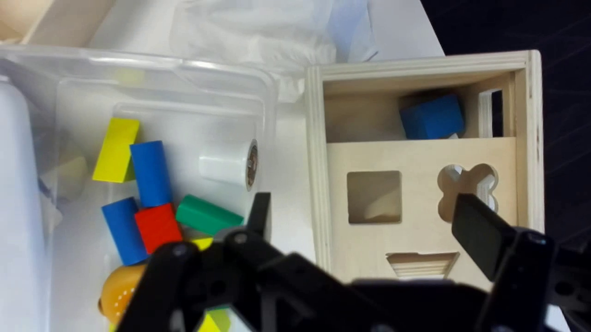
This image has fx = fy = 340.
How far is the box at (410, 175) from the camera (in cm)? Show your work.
Physical size: about 14.3 cm
Edge pixels: (310, 181), (542, 168)
Apparent size = sqrt((542 - 310)^2 + (181 - 168)^2) = 232 px
Distance from the camera = focal length * physical size / apparent size = 340 * 14.3 / 232 = 21.0 cm
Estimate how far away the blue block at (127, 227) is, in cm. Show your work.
Physical size: about 6.2 cm
Edge pixels: (117, 201), (140, 261)
Apparent size = sqrt((140 - 117)^2 + (261 - 201)^2) = 64 px
Distance from the camera = focal length * physical size / apparent size = 340 * 6.2 / 64 = 32.9 cm
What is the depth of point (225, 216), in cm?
32.7
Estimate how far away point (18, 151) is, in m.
0.274
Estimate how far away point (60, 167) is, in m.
0.303
